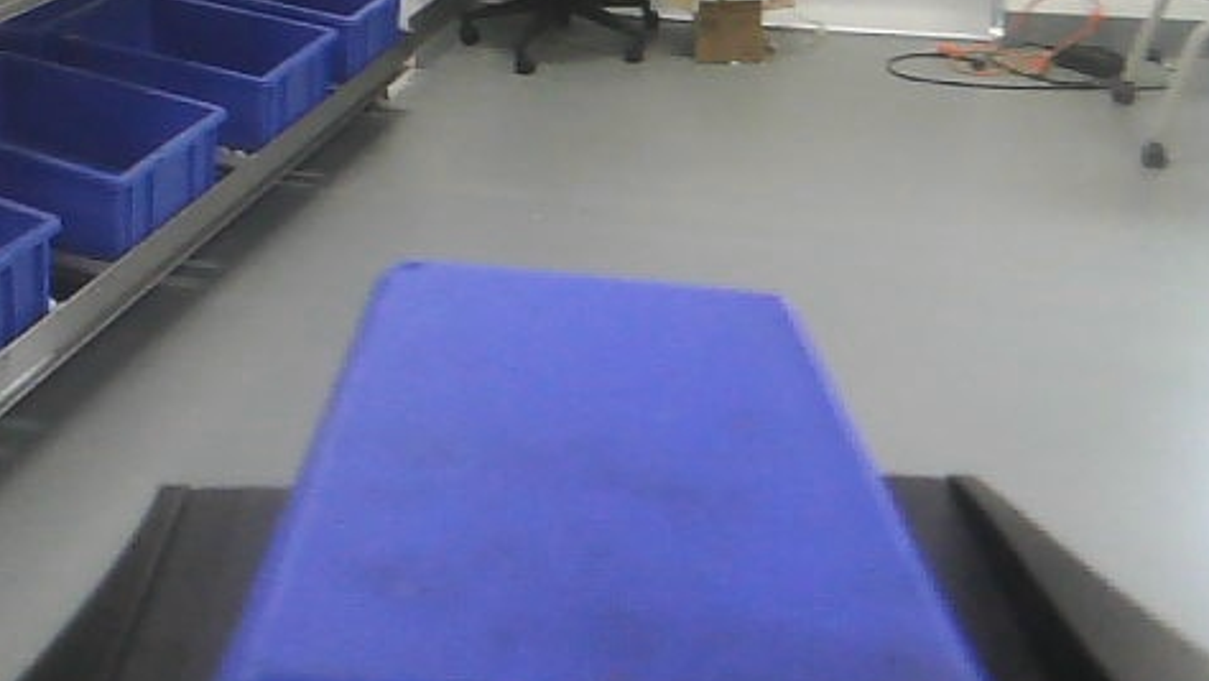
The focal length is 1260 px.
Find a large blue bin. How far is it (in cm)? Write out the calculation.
Position in the image: (595, 610)
Edges: (258, 571), (927, 571)
Span in the image = 927 - 258 = 669 px
Actual span ≈ 4.1 cm
Distance from the camera = focal length * actual span / span in the image = 1260 * 4.1 / 669 = 7.7 cm
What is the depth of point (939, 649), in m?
0.072
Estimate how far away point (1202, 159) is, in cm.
288.0
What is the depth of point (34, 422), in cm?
201.3
